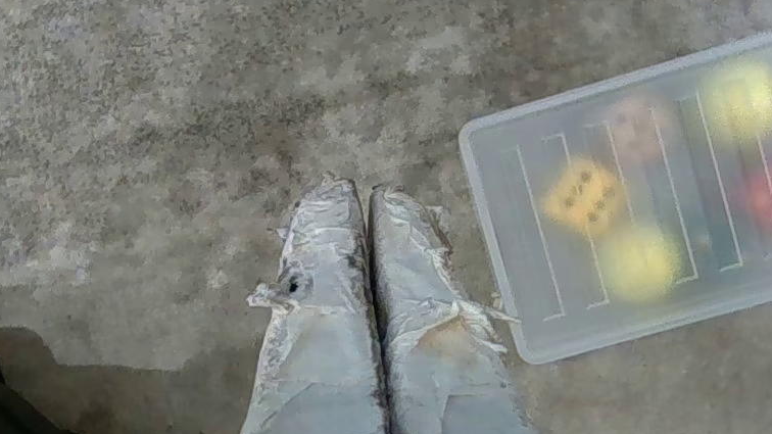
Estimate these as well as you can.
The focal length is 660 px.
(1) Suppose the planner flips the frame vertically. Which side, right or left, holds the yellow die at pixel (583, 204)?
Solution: right
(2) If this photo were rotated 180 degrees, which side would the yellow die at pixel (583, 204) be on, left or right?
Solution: left
